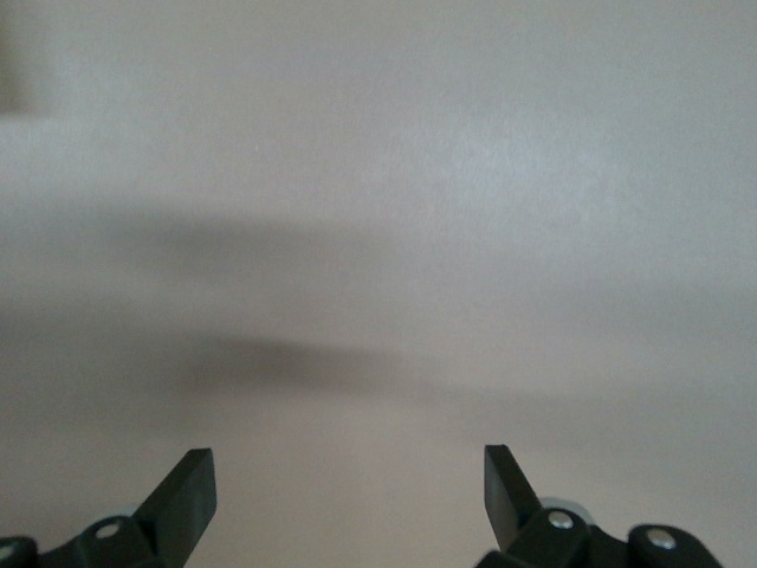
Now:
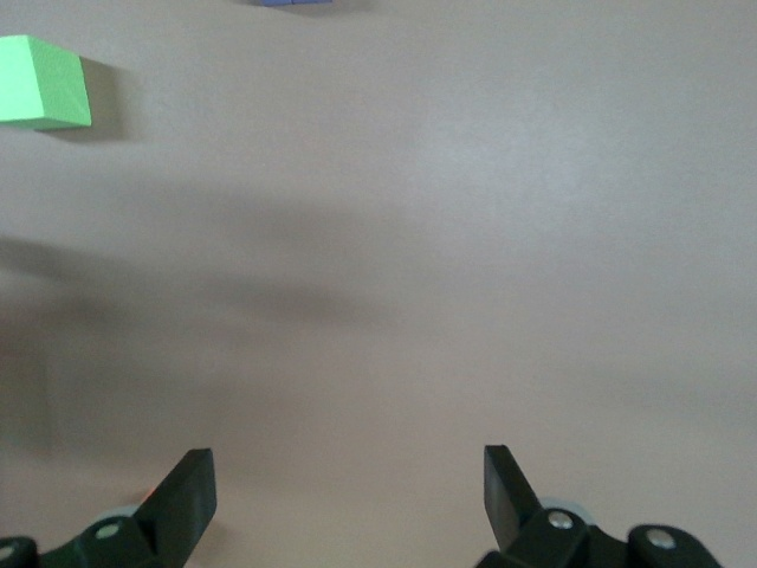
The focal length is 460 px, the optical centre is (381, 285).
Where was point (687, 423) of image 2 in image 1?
out of view
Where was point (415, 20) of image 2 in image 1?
out of view
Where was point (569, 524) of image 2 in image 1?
on the gripper
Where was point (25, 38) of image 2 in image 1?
out of view
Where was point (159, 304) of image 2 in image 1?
[84, 384]
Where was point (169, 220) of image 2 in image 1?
[96, 248]
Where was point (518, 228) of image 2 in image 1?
[650, 237]
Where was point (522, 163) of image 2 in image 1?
[656, 137]
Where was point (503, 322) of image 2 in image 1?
[627, 379]
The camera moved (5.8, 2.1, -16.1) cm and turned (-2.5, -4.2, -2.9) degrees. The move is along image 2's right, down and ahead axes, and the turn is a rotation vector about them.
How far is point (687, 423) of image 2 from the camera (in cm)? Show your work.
In image 1: out of view, so can't triangulate
Estimated depth ≈ 45.6 cm
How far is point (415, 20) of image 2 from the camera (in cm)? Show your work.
In image 1: out of view, so can't triangulate
Estimated depth ≈ 38.7 cm
